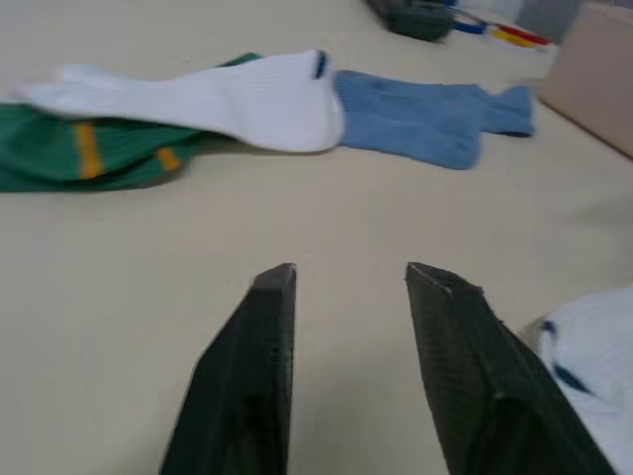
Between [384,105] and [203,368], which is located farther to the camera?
[384,105]

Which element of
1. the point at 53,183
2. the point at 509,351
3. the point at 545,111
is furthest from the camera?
the point at 545,111

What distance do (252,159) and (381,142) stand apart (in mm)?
100

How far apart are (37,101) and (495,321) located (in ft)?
0.774

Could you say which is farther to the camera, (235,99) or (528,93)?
(528,93)

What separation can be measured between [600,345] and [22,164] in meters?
0.281

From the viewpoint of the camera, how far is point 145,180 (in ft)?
0.683

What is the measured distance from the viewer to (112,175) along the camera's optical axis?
0.195 m

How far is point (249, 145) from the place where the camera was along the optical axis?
0.257 metres

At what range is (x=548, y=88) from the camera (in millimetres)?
435

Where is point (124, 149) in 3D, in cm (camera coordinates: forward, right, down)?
(19.6, -9.8, -4.4)

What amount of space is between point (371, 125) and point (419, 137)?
38 mm

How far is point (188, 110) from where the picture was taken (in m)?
0.240

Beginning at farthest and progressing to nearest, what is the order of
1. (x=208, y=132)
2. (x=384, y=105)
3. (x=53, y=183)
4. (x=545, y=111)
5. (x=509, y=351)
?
1. (x=545, y=111)
2. (x=384, y=105)
3. (x=208, y=132)
4. (x=53, y=183)
5. (x=509, y=351)

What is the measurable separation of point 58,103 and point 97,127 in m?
0.023

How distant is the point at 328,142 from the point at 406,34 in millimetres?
357

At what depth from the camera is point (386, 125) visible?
0.977 feet

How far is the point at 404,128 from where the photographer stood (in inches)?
11.81

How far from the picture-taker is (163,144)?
0.684 ft

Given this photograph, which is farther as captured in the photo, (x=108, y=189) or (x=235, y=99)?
(x=235, y=99)

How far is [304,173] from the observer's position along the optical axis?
24.7 centimetres

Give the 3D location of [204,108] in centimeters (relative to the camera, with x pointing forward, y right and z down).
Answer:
(24.5, -7.1, -8.1)

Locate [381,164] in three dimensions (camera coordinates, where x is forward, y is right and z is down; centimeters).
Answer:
(27.4, 4.5, -5.0)
